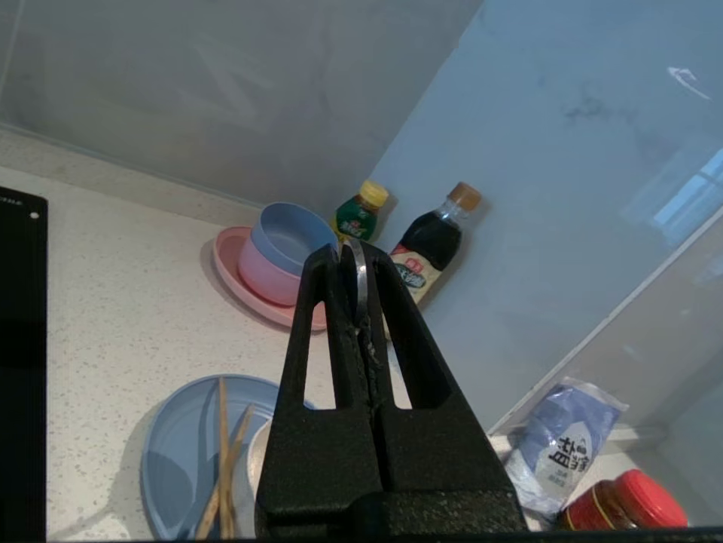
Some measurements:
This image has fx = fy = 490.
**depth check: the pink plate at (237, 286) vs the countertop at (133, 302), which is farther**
pink plate

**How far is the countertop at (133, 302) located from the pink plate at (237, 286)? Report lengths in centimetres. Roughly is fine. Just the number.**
13

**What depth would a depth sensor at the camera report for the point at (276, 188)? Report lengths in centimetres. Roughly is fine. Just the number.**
75

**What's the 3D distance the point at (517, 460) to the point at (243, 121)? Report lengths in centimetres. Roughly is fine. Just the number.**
54

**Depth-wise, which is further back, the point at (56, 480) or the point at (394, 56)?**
point at (394, 56)

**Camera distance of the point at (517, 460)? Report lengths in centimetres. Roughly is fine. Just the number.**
59

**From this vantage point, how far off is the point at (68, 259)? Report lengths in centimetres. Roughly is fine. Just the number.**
48

